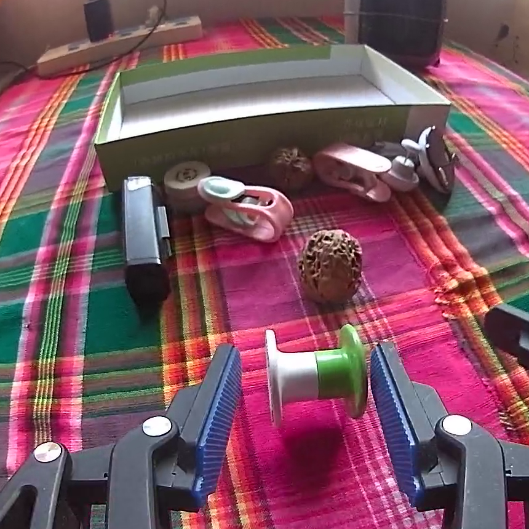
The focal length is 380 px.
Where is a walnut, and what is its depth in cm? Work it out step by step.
Location: (331, 261)
Edges: (330, 229), (330, 303)
Size in the image = 303 − 229 = 74 px
Physical size ≈ 3.1 cm
Depth = focal length × physical size ÷ size in the image = 380 × 3.1 ÷ 74 = 15.9 cm
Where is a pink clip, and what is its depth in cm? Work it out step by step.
Location: (344, 166)
Edges: (315, 155), (383, 181)
Size in the image = √((383 − 315)² + (181 − 155)²) = 73 px
Physical size ≈ 4.3 cm
Depth = focal length × physical size ÷ size in the image = 380 × 4.3 ÷ 73 = 22.4 cm
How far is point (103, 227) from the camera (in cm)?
19.5
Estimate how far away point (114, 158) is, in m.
0.196
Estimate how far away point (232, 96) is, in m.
0.309
